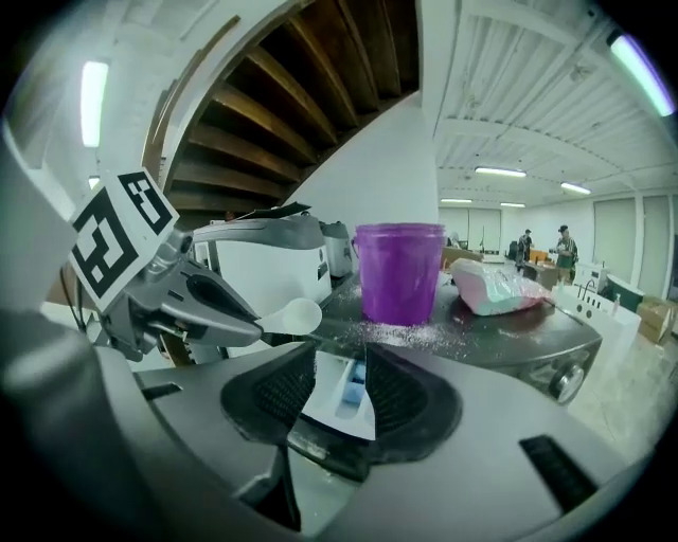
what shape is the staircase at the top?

it curves around like part of a spiral.

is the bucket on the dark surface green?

no, it's purple

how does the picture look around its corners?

the corners fade to black, like a fisheye lens view.

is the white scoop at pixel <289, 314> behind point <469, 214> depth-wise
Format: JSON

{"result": false}

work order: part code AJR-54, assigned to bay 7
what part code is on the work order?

AJR-54

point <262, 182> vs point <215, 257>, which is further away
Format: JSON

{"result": "point <262, 182>"}

